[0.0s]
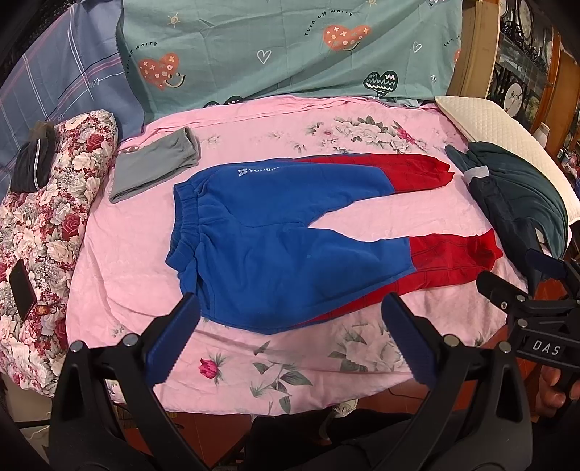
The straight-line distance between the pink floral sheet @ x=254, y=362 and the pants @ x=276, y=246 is 6.7in.
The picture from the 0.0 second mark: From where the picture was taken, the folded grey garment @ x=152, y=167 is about 18.0in away.
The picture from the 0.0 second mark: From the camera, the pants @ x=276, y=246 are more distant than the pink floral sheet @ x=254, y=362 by 3.7in.
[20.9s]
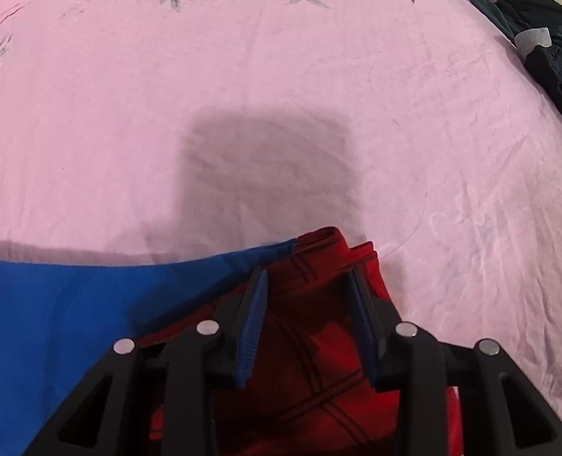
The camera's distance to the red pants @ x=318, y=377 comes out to 4.2in.
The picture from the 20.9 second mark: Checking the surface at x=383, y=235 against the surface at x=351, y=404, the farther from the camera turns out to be the surface at x=383, y=235.
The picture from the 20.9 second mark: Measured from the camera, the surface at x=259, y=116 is 6.2in away.
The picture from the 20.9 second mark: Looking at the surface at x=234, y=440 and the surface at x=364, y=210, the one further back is the surface at x=364, y=210.
